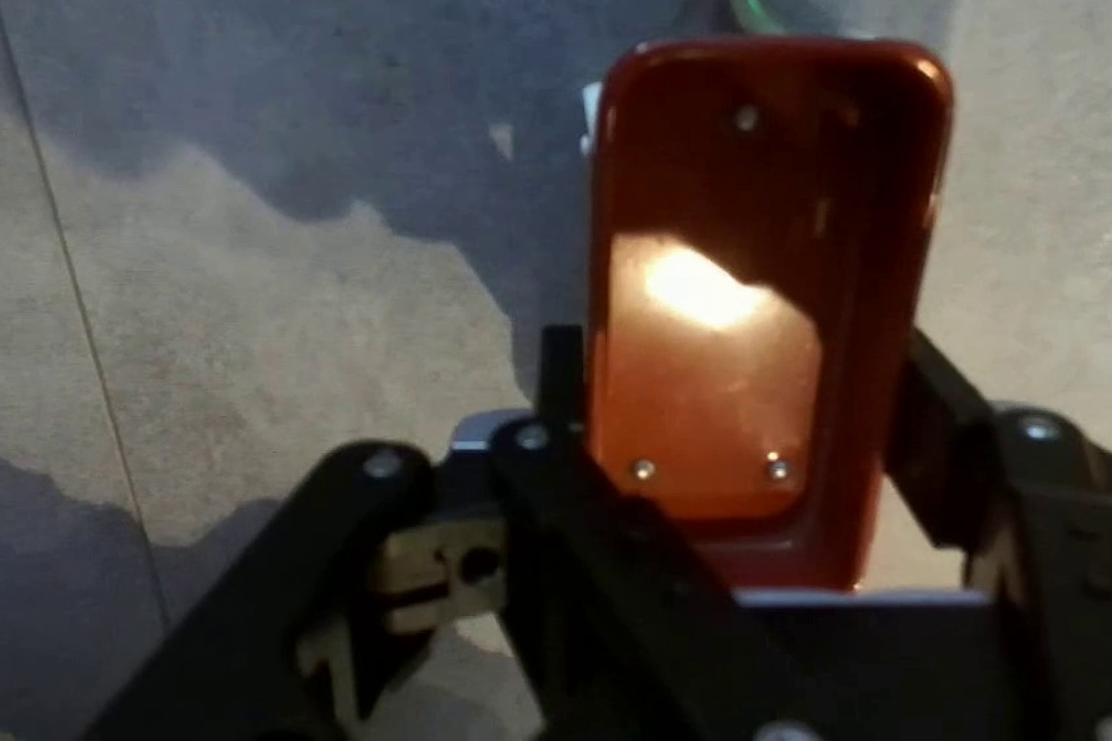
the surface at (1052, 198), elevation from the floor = 0.0 inches.
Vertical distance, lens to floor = 6.7 inches.
